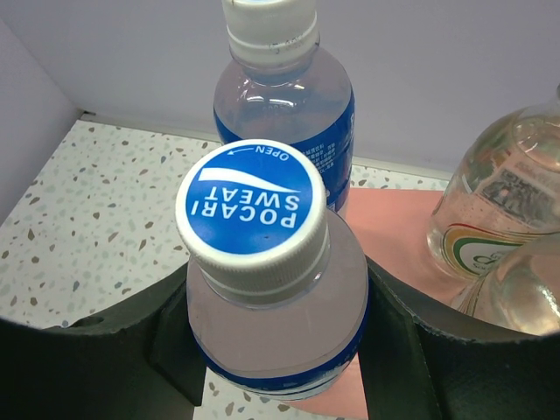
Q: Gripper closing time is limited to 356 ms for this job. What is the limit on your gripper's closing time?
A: The gripper closing time is limited to 356 ms.
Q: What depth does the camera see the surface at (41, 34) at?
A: It's about 71.8 cm away.
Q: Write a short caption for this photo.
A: A black gripper closes around a plastic bottle on a speckled surface, with more bottles nearby.
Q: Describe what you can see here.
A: Your black gripper fingers are around a Pocari Sweat bottle with a blue and white cap, with a similar bottle behind it and clear containers to the right near a pinkish patch on a speckled surface.
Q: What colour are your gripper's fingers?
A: Black
